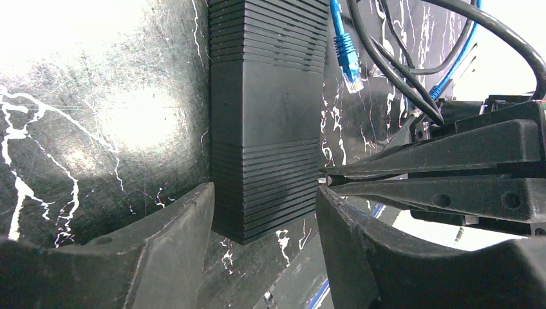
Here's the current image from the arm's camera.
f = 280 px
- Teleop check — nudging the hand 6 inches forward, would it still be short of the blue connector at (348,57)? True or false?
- False
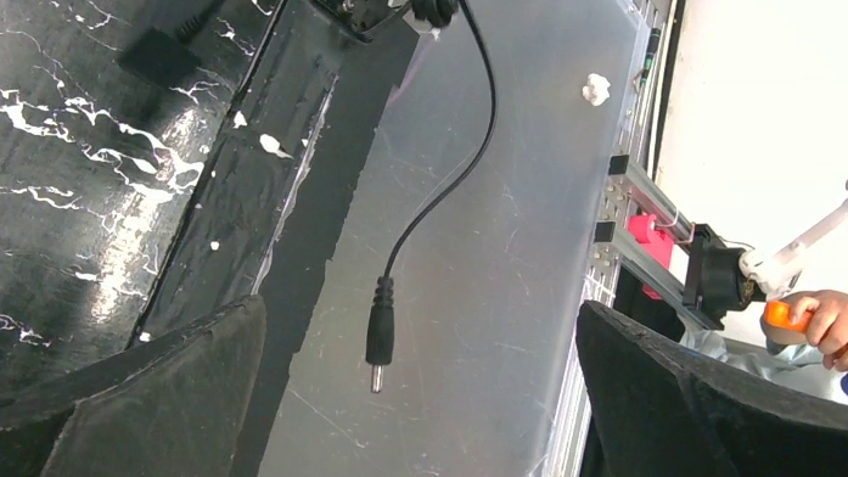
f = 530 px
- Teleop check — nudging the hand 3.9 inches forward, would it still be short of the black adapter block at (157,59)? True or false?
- True
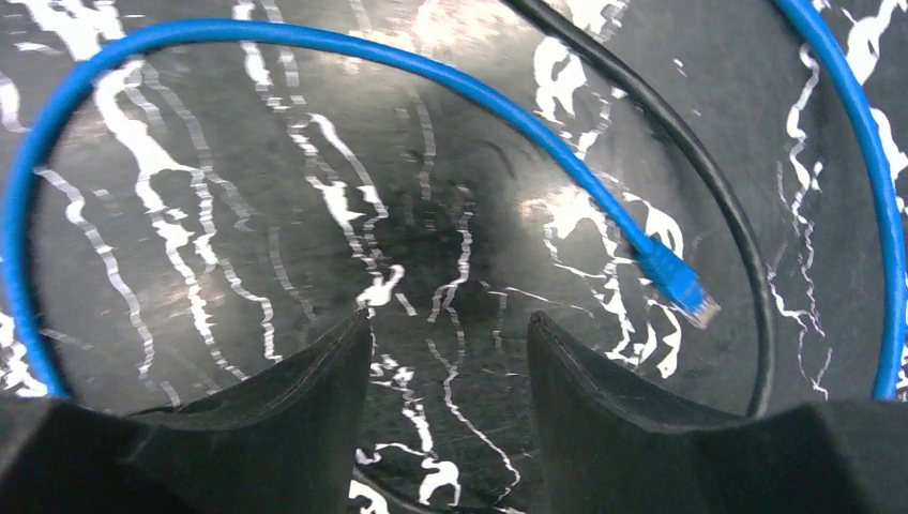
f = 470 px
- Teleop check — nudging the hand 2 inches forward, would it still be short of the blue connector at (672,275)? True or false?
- False
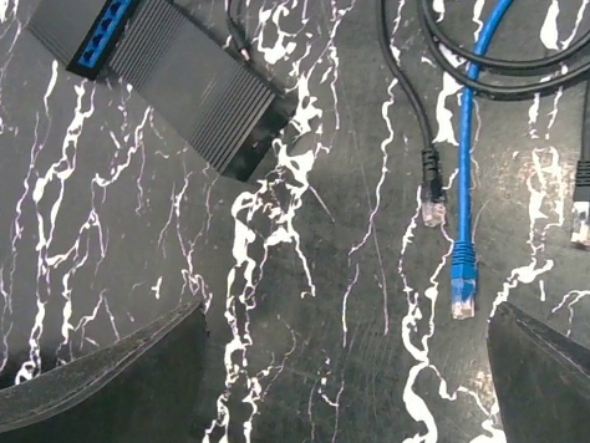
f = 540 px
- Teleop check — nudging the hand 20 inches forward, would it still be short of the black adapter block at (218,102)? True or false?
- False
